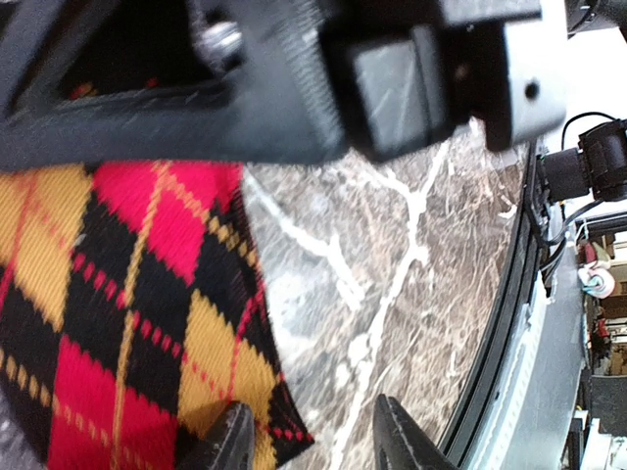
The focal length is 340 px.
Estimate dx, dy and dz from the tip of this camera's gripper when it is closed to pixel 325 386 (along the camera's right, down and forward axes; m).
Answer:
(0.006, 0.004, 0.029)

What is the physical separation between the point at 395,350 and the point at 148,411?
0.111m

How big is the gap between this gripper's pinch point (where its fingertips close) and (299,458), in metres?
0.035

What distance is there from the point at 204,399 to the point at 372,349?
7.7 centimetres

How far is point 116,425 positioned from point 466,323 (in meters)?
0.197

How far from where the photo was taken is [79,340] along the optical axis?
0.073 m

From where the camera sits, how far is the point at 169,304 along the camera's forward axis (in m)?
0.091

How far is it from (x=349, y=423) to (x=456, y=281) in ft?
0.362

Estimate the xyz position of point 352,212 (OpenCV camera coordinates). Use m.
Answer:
(0.020, -0.010, 0.144)

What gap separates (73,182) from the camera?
0.245ft

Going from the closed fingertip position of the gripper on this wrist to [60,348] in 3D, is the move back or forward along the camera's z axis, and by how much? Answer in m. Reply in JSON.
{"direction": "back", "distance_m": 0.024}

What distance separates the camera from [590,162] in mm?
290

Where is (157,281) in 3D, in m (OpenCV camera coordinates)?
(-0.042, 0.013, 0.089)

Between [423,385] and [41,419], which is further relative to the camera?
[423,385]

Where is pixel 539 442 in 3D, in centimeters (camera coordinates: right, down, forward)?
(28.4, 24.9, 28.5)

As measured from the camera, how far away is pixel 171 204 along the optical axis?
9.4cm

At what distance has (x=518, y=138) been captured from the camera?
3.7 centimetres

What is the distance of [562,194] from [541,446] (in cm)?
32.2

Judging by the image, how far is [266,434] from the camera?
0.336ft

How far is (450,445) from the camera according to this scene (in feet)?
0.557

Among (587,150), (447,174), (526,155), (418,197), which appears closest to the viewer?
(418,197)

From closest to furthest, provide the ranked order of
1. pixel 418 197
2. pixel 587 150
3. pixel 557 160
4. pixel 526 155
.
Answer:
1. pixel 418 197
2. pixel 587 150
3. pixel 557 160
4. pixel 526 155

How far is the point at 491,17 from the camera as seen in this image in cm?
2.9

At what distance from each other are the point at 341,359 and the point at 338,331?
0.012m

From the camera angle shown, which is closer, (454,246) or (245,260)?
(245,260)

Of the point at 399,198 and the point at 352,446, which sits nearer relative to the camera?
the point at 352,446

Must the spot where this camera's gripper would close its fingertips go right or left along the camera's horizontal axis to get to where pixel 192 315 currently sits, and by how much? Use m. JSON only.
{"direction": "left", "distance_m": 0.036}
